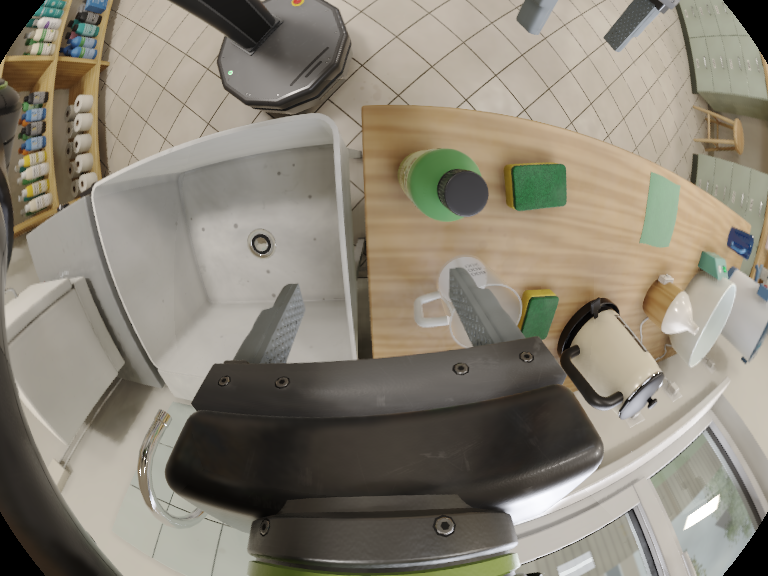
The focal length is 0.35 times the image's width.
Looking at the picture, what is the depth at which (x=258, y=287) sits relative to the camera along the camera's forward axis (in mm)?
752

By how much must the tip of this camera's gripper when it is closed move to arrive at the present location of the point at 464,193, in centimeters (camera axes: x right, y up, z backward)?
(6.2, 6.7, -0.9)

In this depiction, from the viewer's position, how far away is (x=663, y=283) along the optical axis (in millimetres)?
401

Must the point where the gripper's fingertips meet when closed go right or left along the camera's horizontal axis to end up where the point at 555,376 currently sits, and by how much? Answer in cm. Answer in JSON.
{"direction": "right", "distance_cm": 5.3}

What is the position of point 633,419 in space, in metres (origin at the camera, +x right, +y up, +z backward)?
(0.701, -0.369, -0.452)

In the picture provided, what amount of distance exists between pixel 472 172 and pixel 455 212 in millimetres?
31

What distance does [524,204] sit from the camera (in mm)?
326

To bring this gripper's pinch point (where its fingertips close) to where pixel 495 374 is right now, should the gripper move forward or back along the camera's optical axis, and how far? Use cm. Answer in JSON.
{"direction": "back", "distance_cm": 9.8}

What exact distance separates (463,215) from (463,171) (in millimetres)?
32

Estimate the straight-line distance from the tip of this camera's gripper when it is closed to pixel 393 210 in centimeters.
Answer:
22.5

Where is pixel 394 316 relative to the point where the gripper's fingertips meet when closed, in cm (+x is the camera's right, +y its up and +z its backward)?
(2.3, -4.6, -27.8)

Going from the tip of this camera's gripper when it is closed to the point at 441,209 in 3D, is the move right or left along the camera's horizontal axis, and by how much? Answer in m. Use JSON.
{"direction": "right", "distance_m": 0.053}

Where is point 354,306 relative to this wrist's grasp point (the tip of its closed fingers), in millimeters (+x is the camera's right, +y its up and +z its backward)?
(-56, -37, -389)

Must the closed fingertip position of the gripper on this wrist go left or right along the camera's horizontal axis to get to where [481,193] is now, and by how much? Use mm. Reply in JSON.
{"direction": "right", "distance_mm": 74}

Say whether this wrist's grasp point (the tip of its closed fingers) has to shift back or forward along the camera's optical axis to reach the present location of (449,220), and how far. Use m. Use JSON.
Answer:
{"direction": "forward", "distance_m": 0.066}

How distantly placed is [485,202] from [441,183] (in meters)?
0.035

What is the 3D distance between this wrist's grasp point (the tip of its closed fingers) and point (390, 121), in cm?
25.9

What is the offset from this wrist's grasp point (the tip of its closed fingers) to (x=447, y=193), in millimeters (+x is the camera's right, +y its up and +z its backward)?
(49, 66, -9)

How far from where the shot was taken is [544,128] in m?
0.300

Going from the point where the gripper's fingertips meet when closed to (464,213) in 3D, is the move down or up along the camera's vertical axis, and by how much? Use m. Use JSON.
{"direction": "up", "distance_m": 0.054}
